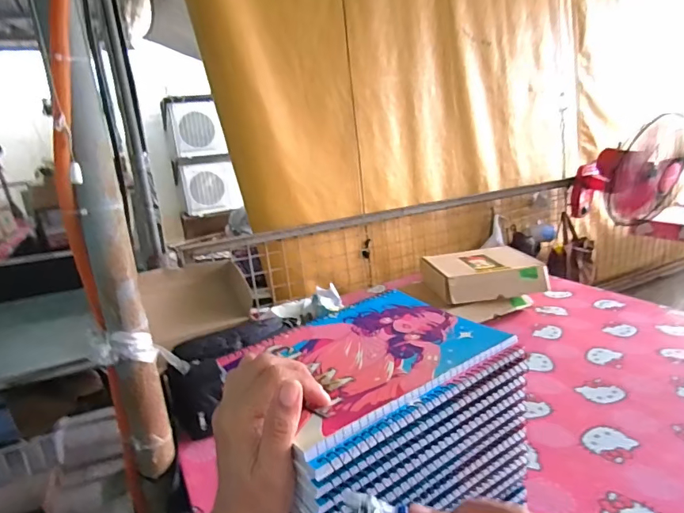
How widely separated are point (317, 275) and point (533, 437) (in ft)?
2.81

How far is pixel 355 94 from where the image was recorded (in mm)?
1495

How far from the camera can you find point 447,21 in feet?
5.38

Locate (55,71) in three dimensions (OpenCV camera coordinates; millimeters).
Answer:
(-355, -230, 550)

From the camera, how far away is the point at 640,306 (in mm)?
1173

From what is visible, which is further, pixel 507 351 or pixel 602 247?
pixel 602 247

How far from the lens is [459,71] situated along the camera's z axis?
166.6cm

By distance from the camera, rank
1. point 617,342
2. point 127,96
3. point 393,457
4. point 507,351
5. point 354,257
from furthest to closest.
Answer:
point 354,257
point 127,96
point 617,342
point 507,351
point 393,457

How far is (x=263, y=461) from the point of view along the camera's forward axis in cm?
25.7

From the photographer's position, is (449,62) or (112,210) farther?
(449,62)

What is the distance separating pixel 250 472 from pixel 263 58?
1.31m

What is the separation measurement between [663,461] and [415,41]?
1.44 meters

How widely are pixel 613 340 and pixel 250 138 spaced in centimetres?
111.7

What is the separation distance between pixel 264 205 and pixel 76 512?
54.11 inches

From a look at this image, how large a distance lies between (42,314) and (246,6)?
145.2 cm

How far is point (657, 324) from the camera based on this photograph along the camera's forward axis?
42.11 inches

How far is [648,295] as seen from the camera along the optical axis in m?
2.30

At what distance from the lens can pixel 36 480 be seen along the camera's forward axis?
1.71 meters

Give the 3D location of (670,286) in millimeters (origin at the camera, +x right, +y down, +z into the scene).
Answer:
(1759, 163, 2370)

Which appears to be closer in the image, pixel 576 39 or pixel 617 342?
pixel 617 342

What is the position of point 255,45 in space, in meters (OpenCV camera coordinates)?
(-0.259, -0.630, 1.322)

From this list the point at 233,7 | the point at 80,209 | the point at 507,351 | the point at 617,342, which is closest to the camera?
the point at 507,351

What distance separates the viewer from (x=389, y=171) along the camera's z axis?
5.190 feet
